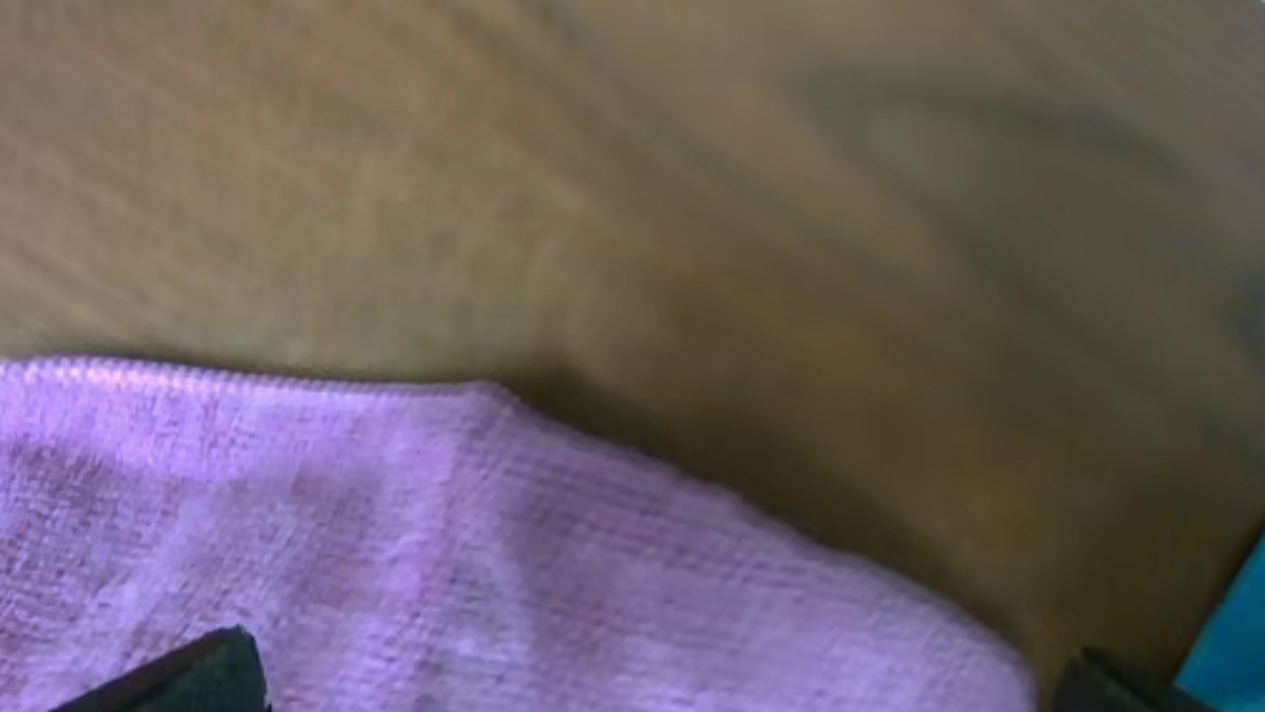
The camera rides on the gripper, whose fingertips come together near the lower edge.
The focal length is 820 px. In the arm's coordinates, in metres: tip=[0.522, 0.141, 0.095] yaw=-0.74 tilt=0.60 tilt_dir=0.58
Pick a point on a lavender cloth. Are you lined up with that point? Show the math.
Lavender cloth: pixel (597, 678)
Going straight down, the gripper lands at: (583, 619)
Offset right in the image ≈ 0.003 m
Offset up in the image ≈ -0.014 m
Image right, in the arm's axes = (cos(yaw), sin(yaw)) = (cos(-0.74), sin(-0.74)) = (0.738, -0.674)
Image up, in the arm's axes = (-sin(yaw), cos(yaw)) = (0.674, 0.738)
Move = offset right × image right + offset up × image up = 0.003 × (0.738, -0.674) + (-0.014) × (0.674, 0.738) = (-0.007, -0.012) m
Target = tip + move = (0.522, 0.141) + (-0.007, -0.012) = (0.515, 0.129) m
Distance to move = √((-0.007)² + (-0.012)²) = 0.014 m
Lined up (within 0.02 m)? 0.014 < 0.02, so yes
